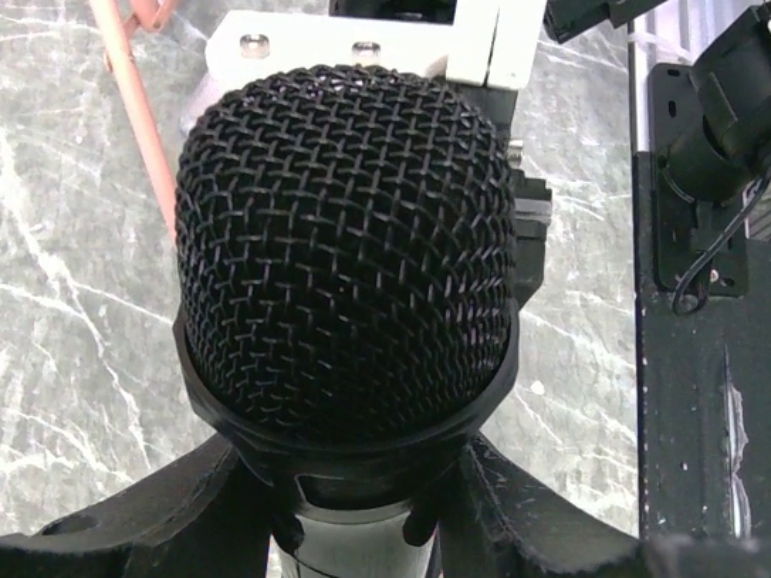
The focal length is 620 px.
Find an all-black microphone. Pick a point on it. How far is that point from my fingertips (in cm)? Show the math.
Where the fingertips would meet: at (362, 417), depth ≈ 14.9 cm
All-black microphone: at (350, 318), depth ≈ 7.1 cm
Forward = object depth − fingertip depth = 7.1 − 14.9 = -7.8 cm
Right of the fingertips ≈ 0.2 cm
Down from the fingertips ≈ -2.0 cm
Straight-line distance = √(forward² + right² + down²) = √((-7.8)² + 0.2² + (-2.0)²) = 8.1 cm
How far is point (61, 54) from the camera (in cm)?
48.7
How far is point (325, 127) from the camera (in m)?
0.07
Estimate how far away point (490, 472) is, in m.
0.10
